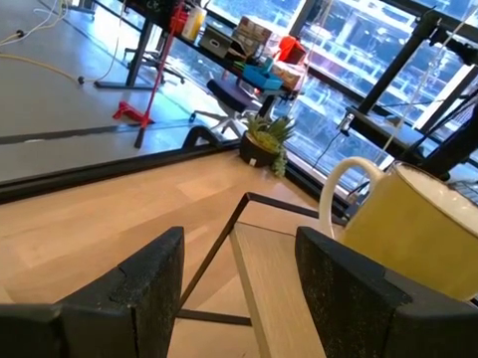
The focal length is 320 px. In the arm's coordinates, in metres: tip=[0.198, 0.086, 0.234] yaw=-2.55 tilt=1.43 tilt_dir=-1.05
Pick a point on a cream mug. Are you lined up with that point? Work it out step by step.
Cream mug: pixel (435, 224)
Where the gripper would land if lowered vertically: below the image
Gap right in the image ≈ 0.123 m
Gap up in the image ≈ 0.062 m
Image right, in the arm's axes = (cos(yaw), sin(yaw)) = (cos(-2.55), sin(-2.55)) = (-0.830, -0.558)
Image up, in the arm's axes = (-sin(yaw), cos(yaw)) = (0.558, -0.830)
Move = gap right · image right + gap up · image up = 0.123 · (-0.830, -0.558) + 0.062 · (0.558, -0.830) = (-0.067, -0.120) m
New position = tip + move = (0.198, 0.086) + (-0.067, -0.120) = (0.131, -0.034) m
Length of the move = √((-0.067)² + (-0.120)²) = 0.137 m
Lined up (within 0.02 m)? 0.137 ≥ 0.02, so no
